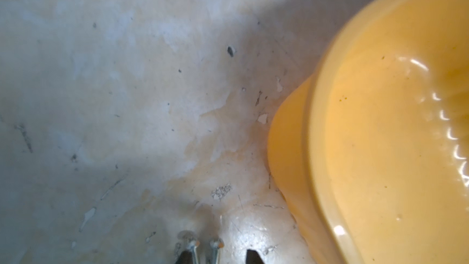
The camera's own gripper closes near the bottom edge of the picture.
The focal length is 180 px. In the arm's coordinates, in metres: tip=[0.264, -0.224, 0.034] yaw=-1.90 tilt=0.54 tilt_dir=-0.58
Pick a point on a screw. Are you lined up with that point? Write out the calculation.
Screw: at (217, 244)
Going straight down, the gripper lands at: (221, 240)
Gap right in the picture ≈ -0.003 m
Gap up in the picture ≈ -0.001 m
Picture right, in the arm's axes = (cos(yaw), sin(yaw)) = (cos(-1.90), sin(-1.90)) = (-0.323, -0.946)
Picture up, in the arm's axes = (-sin(yaw), cos(yaw)) = (0.946, -0.323)
Move = gap right × picture right + gap up × picture up = -0.003 × (-0.323, -0.946) + (-0.001) × (0.946, -0.323) = (0.000, 0.003) m
Target = tip + move = (0.264, -0.224) + (0.000, 0.003) = (0.264, -0.221) m
Distance to move = √(0.000² + 0.003²) = 0.003 m
Lined up (within 0.02 m)? 0.003 < 0.02, so yes
